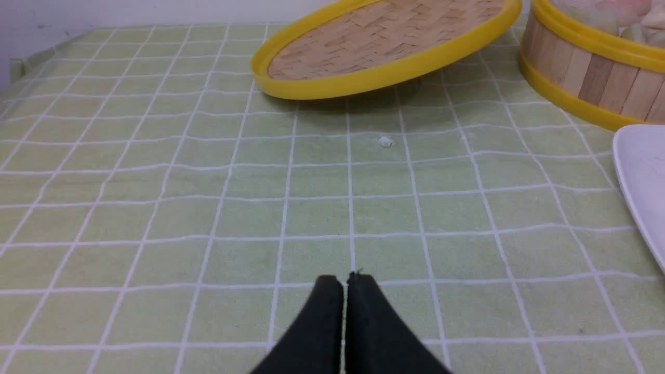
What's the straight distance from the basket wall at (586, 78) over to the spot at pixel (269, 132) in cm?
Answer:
26.9 centimetres.
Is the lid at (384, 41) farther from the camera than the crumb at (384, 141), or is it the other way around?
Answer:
The lid.
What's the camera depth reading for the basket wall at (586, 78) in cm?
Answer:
38.9 centimetres.
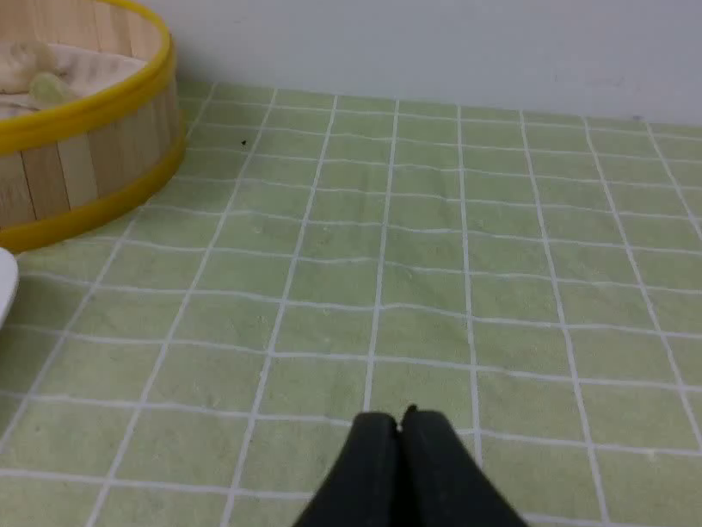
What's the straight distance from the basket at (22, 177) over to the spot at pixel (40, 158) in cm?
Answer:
1.3 centimetres.
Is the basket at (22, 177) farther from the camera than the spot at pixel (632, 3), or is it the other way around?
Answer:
The spot at pixel (632, 3).
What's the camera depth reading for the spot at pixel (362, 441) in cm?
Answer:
10.4 centimetres.
